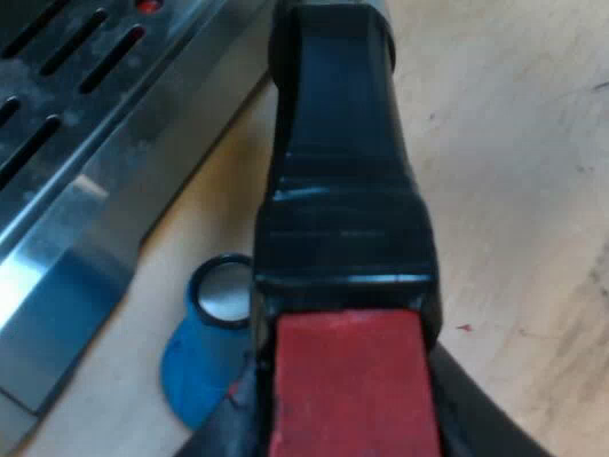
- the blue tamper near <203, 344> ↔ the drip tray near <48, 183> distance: 7.3 cm
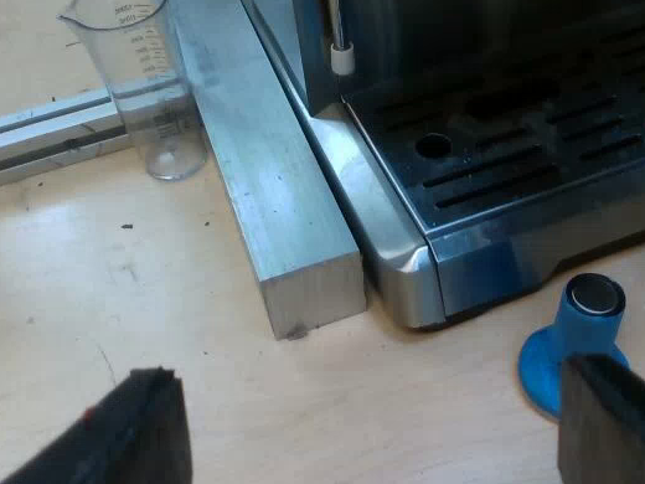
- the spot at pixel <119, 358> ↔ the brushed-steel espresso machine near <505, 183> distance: 22.0 cm
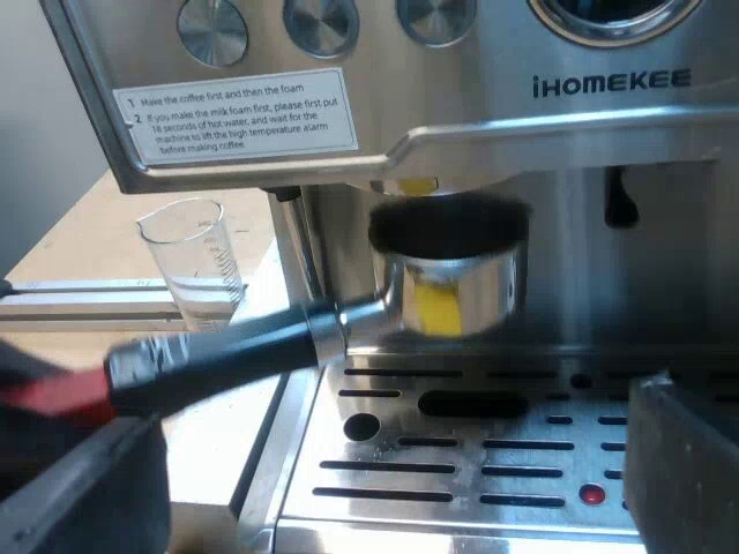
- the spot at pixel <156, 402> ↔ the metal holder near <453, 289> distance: 11.2 cm
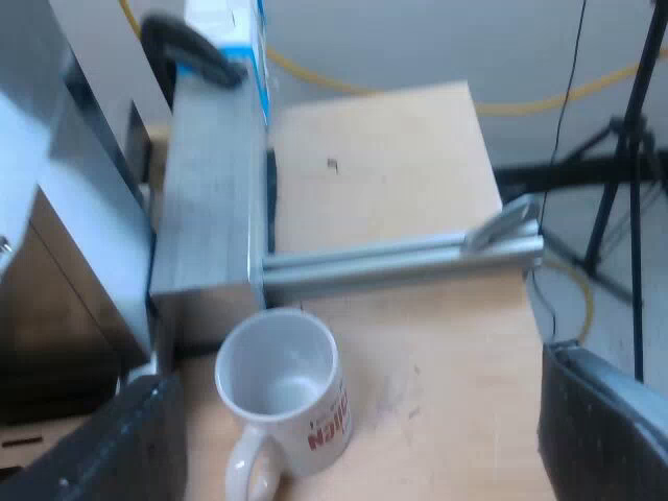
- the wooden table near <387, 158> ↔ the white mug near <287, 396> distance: 29.4 cm
